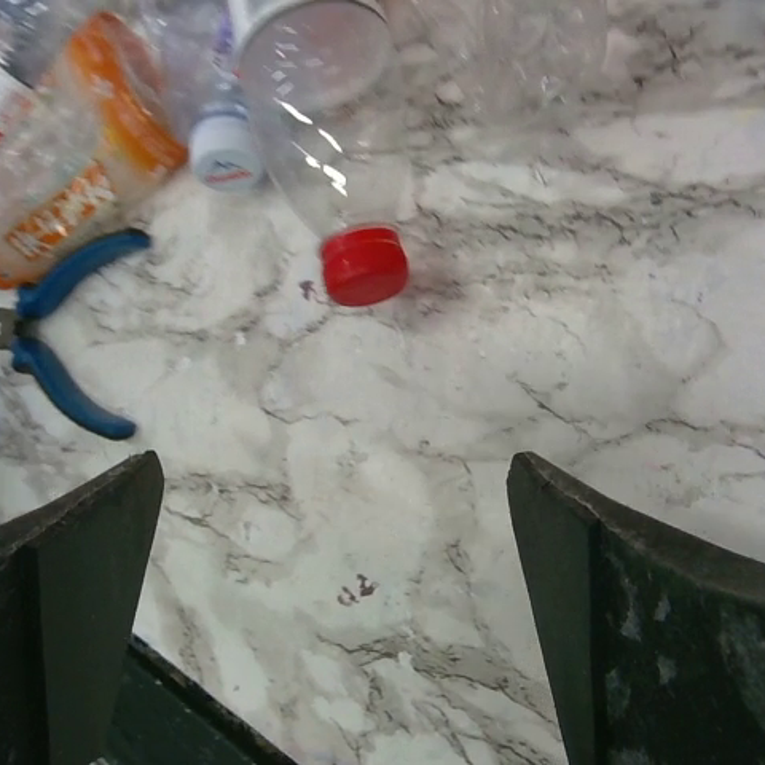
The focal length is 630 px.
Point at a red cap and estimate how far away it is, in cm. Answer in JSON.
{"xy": [364, 258], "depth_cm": 22.5}
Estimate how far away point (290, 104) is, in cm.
26.4
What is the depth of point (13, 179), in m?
0.348
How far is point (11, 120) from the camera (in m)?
0.367
